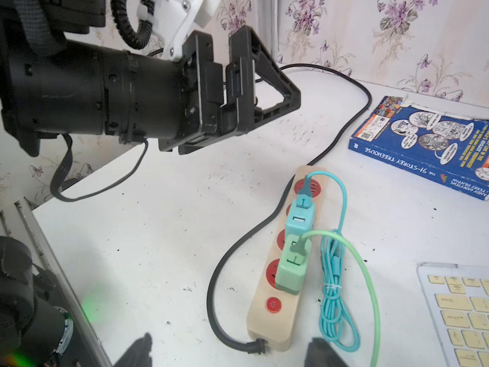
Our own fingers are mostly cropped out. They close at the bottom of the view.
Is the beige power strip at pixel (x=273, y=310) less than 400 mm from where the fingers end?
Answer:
yes
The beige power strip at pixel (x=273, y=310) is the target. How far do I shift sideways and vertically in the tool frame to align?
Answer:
right 49 mm / down 120 mm
